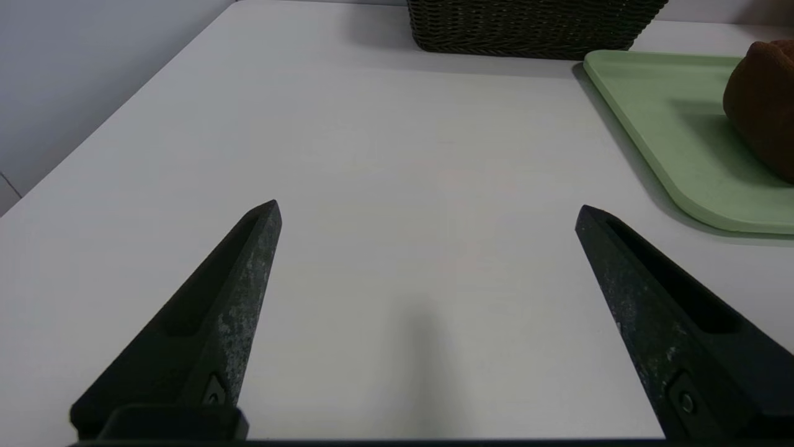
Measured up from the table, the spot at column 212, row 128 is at 0.0 cm.
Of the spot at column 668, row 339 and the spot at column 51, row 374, the spot at column 51, row 374 is lower.
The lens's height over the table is 17.2 cm.
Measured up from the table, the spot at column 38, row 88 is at 2.9 cm.
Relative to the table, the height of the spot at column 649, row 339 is 9.5 cm.
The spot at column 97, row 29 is 4.4 cm above the table.
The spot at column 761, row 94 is 4.2 cm above the table.
